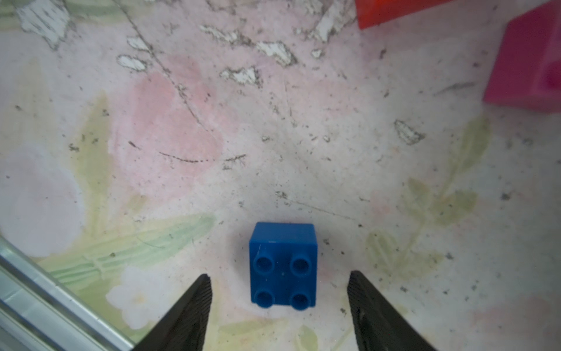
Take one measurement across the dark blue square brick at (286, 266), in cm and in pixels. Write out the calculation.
Real size ≈ 3.0 cm
Opposite edges: (249, 265), (316, 267)
Size in pixels = √((316 − 249)² + (267 − 265)²) = 67 px
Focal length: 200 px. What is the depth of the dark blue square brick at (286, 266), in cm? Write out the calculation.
Depth = focal length × real size / size in pixels = 200 × 3.0 / 67 = 9.0 cm
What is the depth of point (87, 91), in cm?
10.4
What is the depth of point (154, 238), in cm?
11.6
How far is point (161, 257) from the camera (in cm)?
11.8
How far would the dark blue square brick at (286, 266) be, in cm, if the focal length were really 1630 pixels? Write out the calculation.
Depth = focal length × real size / size in pixels = 1630 × 3.0 / 67 = 73.0 cm
